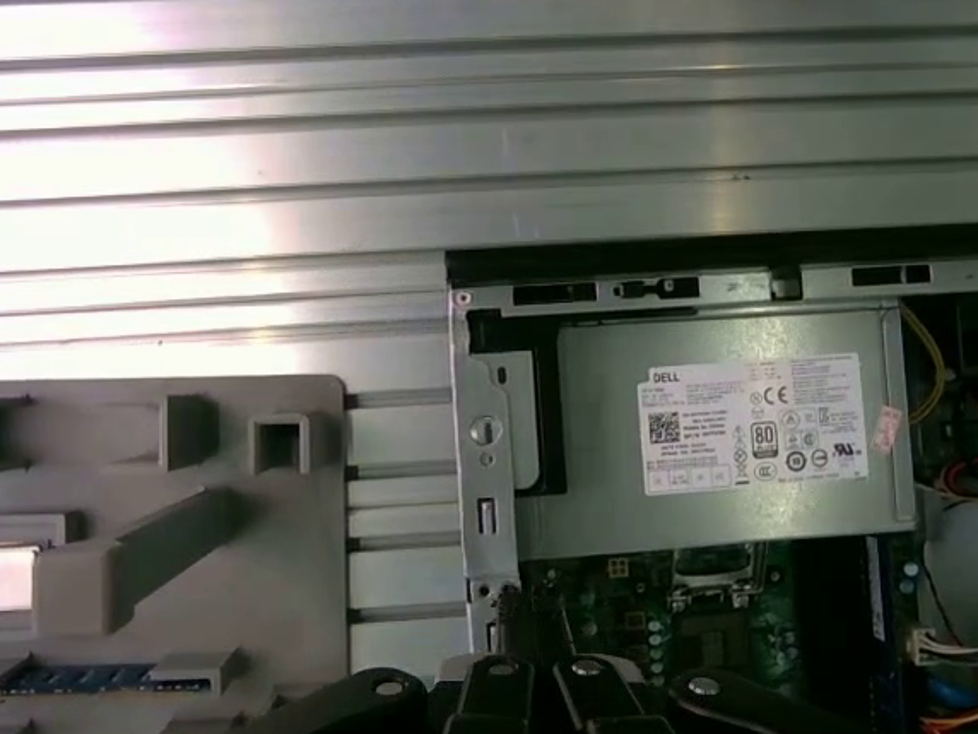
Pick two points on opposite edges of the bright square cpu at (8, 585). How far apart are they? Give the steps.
True span ≈ 3.4 cm
Edge pixels: (8, 546), (8, 611)
Apparent span = 611 − 546 = 65 px
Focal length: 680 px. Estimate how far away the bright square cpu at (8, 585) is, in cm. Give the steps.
Distance = focal length × true span ÷ apparent span = 680 × 3.4 ÷ 65 = 35.6 cm
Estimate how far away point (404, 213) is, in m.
0.384
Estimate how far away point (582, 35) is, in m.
0.391
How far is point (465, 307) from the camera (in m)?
0.215
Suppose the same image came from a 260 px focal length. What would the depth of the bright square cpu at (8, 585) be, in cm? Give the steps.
Distance = focal length × true span ÷ apparent span = 260 × 3.4 ÷ 65 = 13.6 cm
